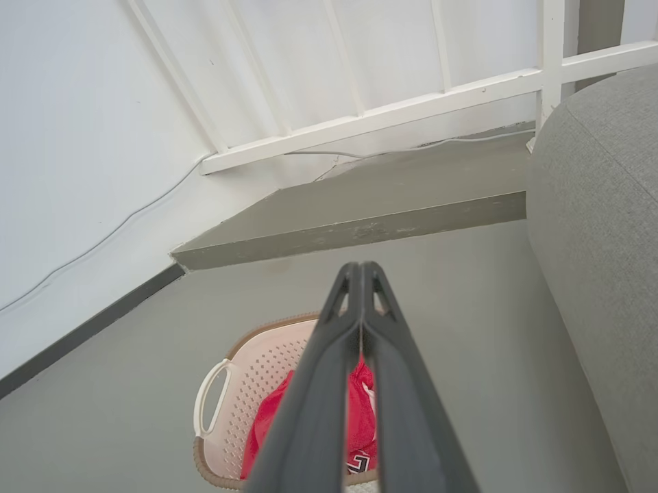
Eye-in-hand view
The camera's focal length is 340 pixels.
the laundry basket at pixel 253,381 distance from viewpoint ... 536 mm
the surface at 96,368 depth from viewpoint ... 826 mm
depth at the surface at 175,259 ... 988 mm
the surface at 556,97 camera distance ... 640 mm
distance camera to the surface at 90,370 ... 831 mm
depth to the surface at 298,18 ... 846 mm
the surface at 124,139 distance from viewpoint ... 809 mm
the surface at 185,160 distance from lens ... 895 mm
